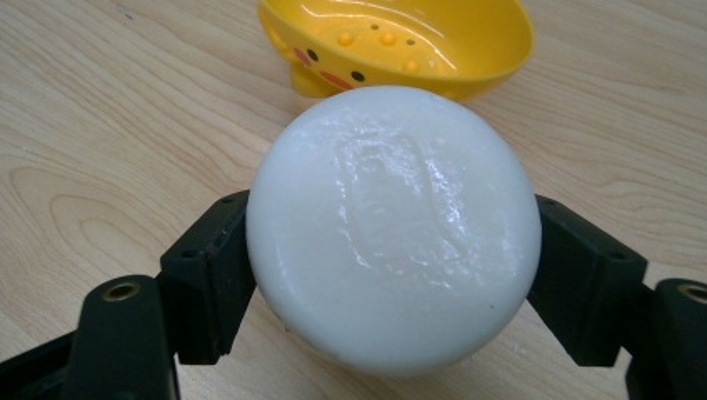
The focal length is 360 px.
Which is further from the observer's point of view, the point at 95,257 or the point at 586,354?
the point at 95,257

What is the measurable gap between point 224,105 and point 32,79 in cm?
11.5

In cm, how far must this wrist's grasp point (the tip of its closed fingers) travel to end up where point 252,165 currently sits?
9.2

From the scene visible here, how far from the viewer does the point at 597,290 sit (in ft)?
0.23

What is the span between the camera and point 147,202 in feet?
0.56

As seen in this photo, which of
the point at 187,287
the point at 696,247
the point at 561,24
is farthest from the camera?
the point at 561,24

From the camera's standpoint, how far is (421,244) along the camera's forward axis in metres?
0.07

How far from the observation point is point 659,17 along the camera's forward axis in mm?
218

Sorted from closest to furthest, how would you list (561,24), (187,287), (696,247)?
(187,287)
(696,247)
(561,24)

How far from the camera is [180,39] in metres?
0.21

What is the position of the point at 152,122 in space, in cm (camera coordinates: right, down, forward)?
(-10.6, -4.1, 19.1)

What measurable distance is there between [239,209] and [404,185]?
39 mm

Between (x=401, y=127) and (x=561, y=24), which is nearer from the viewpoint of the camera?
(x=401, y=127)

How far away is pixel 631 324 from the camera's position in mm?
68

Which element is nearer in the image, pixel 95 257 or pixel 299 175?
pixel 299 175

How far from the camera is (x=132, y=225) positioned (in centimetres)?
16.7

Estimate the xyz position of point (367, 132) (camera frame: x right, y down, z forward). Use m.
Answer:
(0.003, -0.014, 0.078)

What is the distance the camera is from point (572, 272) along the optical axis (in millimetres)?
74

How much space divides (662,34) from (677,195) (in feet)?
0.35

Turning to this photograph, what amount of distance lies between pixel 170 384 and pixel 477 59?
16.9 cm

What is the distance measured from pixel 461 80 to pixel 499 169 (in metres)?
0.07

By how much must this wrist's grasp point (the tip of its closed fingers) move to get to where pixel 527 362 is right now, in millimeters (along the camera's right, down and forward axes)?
(61, 58, 30)

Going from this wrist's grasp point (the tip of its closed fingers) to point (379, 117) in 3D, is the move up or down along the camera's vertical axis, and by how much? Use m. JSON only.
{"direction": "up", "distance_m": 0.024}

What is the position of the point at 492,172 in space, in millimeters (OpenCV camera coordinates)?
(29, -6, 75)

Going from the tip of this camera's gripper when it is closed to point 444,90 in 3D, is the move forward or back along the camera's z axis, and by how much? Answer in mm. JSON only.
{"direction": "forward", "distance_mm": 22}

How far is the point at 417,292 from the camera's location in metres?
0.07

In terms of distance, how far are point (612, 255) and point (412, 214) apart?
3.9 centimetres
